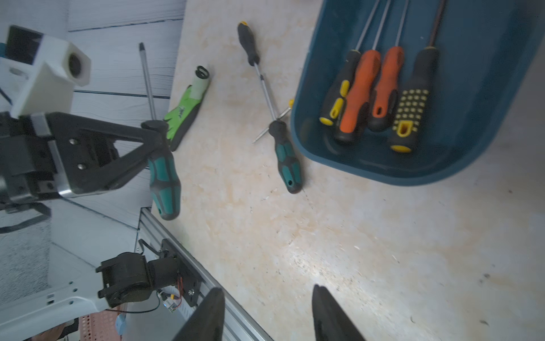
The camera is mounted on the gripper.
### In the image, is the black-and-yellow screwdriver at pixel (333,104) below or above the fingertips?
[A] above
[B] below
[A]

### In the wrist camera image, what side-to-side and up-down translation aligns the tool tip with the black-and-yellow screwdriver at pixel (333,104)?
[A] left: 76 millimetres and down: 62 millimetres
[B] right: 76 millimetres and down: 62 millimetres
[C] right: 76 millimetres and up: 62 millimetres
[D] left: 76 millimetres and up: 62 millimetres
[C]

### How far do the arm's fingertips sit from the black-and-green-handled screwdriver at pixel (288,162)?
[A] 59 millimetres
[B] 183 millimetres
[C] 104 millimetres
[B]

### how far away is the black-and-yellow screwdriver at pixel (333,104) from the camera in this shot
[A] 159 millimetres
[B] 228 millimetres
[B]

